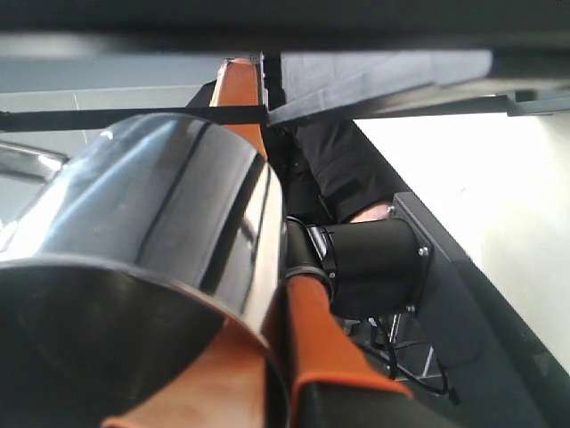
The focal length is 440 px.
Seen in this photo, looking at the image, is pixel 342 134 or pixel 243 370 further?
pixel 342 134

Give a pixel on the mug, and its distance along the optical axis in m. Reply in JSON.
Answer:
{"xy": [152, 205], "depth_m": 0.092}

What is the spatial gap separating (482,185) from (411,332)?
0.222 meters

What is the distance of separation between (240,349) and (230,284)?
13mm

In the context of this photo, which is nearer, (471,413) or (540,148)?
(540,148)

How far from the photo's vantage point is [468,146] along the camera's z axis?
0.361 meters

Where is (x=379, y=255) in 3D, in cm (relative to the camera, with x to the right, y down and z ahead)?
(9.2, 5.8, 42.2)

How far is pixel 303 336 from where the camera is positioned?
0.283 ft

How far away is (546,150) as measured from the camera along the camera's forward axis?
0.914 feet

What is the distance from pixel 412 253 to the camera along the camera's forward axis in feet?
1.388

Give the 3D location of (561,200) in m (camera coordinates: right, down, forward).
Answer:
(0.168, 0.003, 0.269)

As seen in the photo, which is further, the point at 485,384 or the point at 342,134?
the point at 342,134

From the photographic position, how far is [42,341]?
0.407 feet

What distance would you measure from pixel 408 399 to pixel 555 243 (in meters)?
0.257

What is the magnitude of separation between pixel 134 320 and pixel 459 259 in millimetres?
313

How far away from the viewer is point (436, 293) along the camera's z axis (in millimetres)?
418

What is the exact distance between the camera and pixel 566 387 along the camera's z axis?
32.5 centimetres

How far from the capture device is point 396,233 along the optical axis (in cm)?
43.1
